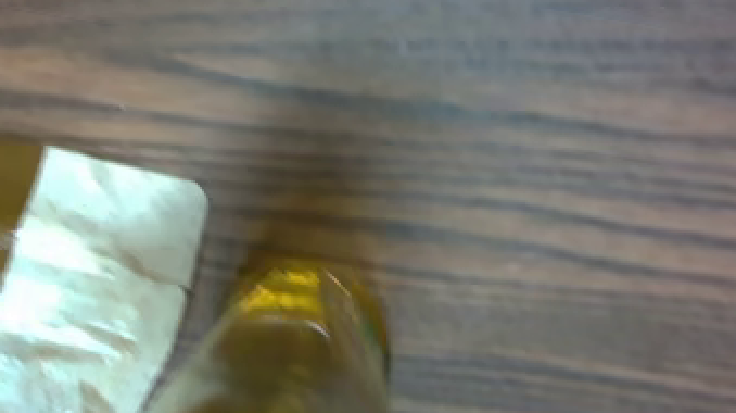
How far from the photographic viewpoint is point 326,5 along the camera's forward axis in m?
0.179

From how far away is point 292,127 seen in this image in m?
0.181

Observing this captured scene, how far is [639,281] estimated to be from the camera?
187mm

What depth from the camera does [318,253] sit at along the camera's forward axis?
0.601ft

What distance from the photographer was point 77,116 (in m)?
0.179

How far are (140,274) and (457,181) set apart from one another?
83 mm

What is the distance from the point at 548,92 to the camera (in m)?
0.182

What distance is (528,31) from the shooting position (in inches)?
7.13

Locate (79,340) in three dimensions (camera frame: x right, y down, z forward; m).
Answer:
(-0.071, 0.033, 0.163)

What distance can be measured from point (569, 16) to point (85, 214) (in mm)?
127

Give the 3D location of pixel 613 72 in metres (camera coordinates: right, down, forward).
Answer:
(0.057, -0.031, 0.183)

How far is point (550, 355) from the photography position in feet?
0.614

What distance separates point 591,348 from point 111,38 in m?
0.146

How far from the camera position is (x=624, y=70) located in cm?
18.2

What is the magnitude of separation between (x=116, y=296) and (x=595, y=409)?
125 mm

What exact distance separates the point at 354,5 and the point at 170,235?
7.4cm

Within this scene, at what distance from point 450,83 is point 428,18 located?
0.017 meters

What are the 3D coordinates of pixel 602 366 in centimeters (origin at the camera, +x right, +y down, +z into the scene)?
(5.8, 4.1, 18.8)
